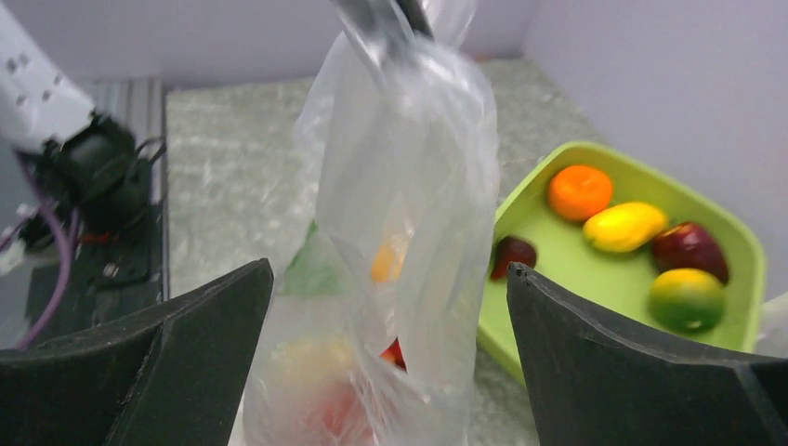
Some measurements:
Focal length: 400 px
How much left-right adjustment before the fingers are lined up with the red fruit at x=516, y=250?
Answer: 14.2 cm to the right
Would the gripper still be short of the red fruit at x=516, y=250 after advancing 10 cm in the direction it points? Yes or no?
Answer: yes
